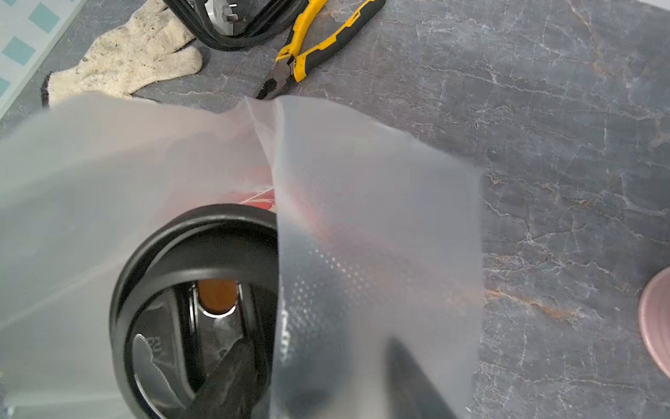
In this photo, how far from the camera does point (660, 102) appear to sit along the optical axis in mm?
264

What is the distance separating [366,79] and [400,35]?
0.06 m

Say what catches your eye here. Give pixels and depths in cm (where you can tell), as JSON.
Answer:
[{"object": "black lid", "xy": [197, 304]}, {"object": "work glove", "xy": [130, 59], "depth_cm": 34.1}]

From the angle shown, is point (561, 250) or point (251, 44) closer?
point (561, 250)

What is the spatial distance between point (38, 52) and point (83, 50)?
14.1 centimetres

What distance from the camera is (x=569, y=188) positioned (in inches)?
10.29

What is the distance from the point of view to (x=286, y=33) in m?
0.33

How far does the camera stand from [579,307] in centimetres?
24.6

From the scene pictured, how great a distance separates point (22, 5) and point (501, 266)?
68.4 centimetres

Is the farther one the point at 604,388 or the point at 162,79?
the point at 162,79

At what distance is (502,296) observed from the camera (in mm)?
254

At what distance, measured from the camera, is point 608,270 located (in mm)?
248

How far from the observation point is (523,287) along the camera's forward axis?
0.25 meters

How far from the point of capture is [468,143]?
0.28m

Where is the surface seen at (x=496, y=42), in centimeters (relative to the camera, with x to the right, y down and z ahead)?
(15.9, -15.5, 29.2)

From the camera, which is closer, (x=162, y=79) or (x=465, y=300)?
(x=465, y=300)

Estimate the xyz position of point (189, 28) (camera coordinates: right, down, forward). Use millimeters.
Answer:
(-154, -178, 293)

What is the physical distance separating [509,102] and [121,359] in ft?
1.09
